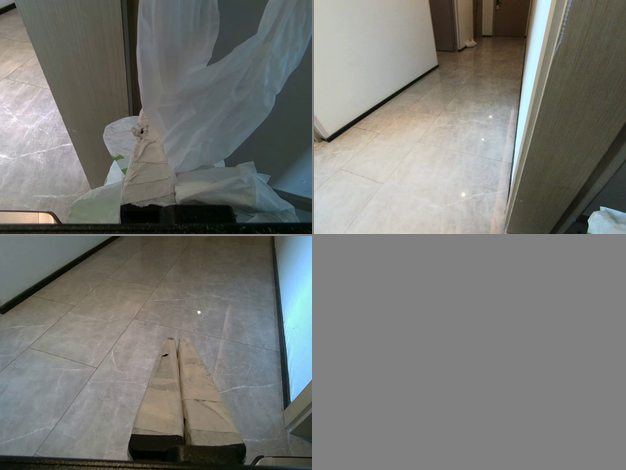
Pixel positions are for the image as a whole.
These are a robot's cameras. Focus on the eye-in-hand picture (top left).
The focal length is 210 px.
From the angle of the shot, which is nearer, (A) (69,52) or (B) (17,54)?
(A) (69,52)

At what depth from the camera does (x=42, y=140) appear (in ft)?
3.027

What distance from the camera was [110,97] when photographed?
41.5cm

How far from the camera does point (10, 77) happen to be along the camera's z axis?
1.237 m

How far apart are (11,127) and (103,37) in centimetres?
89.6

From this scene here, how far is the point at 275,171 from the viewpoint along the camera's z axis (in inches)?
27.05

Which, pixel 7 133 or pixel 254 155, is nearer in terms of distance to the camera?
pixel 254 155

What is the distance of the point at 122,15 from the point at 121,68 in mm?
90

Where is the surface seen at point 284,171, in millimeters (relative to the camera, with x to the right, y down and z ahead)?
(407, 173, 681)

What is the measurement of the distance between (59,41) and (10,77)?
3.791ft

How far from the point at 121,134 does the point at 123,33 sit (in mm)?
155

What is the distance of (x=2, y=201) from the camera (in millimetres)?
727

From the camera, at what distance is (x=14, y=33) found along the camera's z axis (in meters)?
1.649

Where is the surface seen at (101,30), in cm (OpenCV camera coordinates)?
(-8.6, -13.5, 32.3)

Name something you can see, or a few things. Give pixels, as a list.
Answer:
- trash bag (197, 97)

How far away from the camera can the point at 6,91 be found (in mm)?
1149

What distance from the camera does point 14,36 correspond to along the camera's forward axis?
5.293ft
